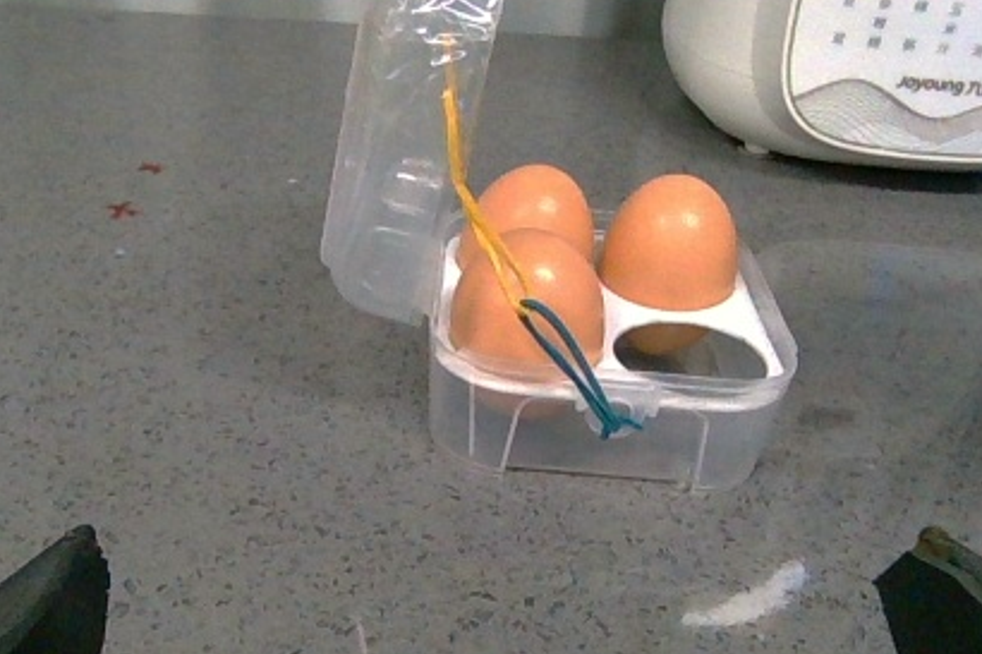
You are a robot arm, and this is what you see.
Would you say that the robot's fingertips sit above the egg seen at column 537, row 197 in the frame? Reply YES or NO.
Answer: NO.
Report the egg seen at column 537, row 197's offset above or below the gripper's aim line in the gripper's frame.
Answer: 30 millimeters down.
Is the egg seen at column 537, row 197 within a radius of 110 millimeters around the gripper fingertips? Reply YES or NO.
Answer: NO.
